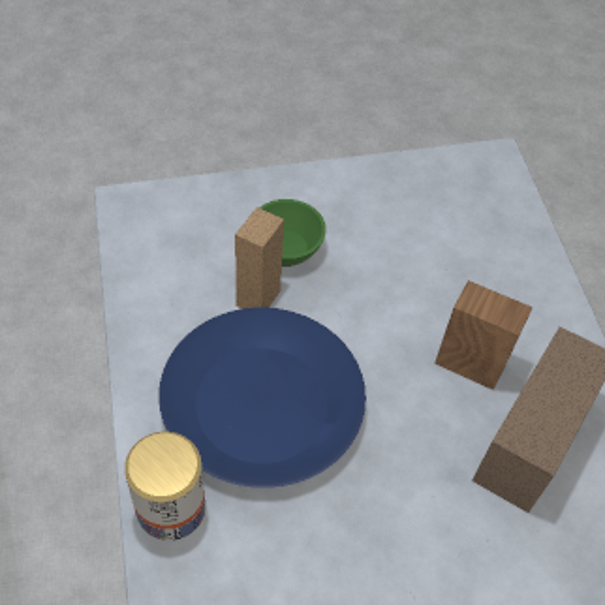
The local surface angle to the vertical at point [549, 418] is 90 degrees.
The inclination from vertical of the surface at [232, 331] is 58 degrees.
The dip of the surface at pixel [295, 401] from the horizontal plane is 0 degrees.
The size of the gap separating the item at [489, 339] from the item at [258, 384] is 9 centimetres.
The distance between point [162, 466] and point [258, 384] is 21 centimetres.
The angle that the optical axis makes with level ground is 54 degrees.
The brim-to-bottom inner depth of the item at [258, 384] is 3 centimetres.
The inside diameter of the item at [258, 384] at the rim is 23 centimetres.
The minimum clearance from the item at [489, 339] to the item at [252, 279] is 21 centimetres.
